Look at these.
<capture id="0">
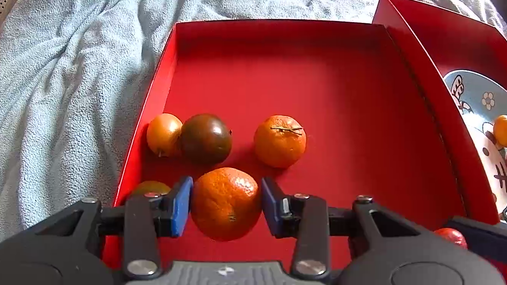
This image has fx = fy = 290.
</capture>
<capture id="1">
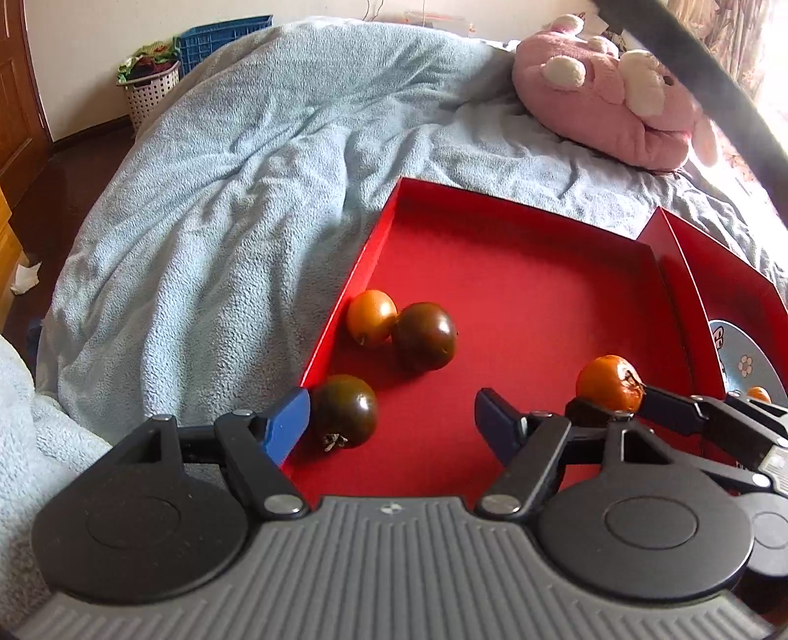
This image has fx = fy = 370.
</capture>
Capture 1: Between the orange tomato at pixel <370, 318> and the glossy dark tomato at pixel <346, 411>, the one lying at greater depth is the orange tomato.
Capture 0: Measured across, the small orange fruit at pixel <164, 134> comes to 0.03 m.
